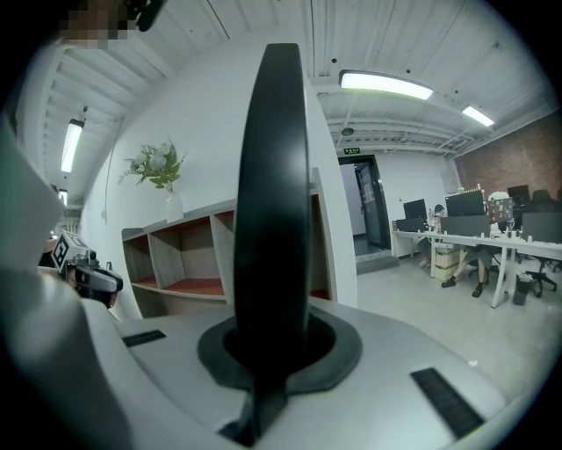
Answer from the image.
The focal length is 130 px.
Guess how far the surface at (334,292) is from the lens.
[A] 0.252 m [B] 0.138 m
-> A
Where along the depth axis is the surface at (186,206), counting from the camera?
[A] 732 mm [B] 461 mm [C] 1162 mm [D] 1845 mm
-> B
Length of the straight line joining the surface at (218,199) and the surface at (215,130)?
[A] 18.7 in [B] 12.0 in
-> B
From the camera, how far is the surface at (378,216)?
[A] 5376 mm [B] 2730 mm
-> B
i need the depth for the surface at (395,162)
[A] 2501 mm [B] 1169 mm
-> A
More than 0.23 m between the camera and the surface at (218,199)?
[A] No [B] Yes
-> B
